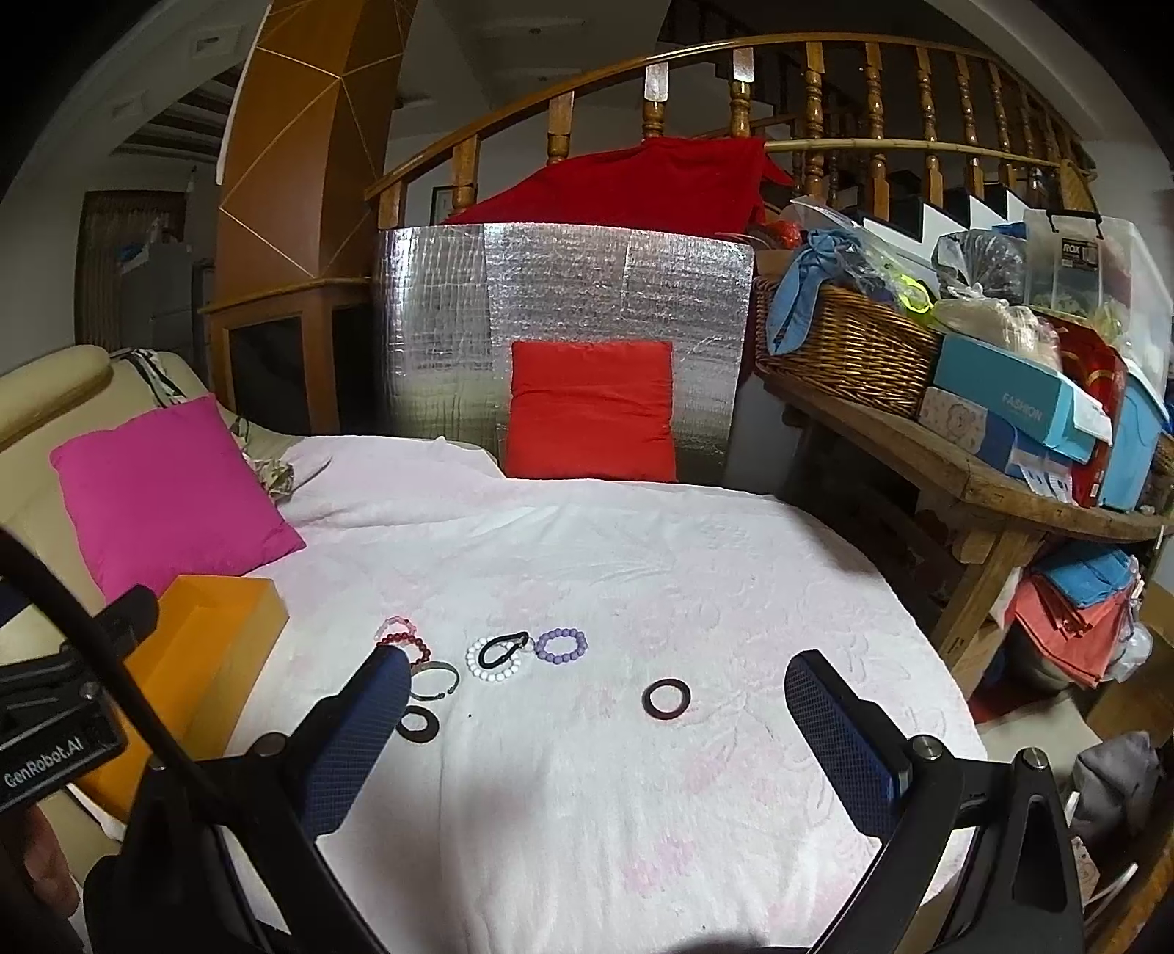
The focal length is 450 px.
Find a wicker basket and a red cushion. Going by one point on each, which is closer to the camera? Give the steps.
Wicker basket: pixel (862, 352), depth ≈ 68.6 cm
Red cushion: pixel (588, 409), depth ≈ 101.2 cm
Compare the depths: 68.6 < 101.2
Closer to the camera: wicker basket
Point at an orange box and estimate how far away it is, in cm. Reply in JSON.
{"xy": [230, 610], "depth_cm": 45.4}
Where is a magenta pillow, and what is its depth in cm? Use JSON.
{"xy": [210, 501], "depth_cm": 50.5}
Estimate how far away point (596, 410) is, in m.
1.01
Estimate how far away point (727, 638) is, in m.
0.51
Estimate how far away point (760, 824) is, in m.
0.29
